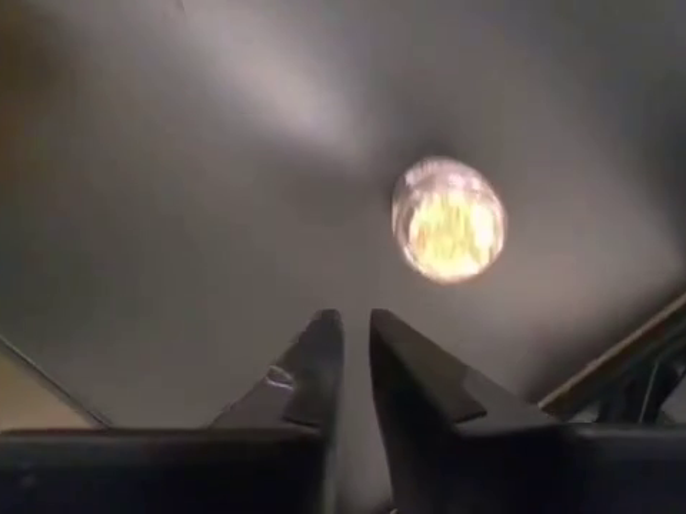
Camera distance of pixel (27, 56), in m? Roughly 0.213 m
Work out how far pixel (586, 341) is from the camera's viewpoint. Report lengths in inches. Roughly 8.9 in
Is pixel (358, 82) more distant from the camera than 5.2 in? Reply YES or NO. YES
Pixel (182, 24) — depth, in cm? Roughly 20.1 cm
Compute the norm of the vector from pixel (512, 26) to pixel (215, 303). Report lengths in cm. Roughly 18.7 cm
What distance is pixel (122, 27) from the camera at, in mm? Roughly 204 mm
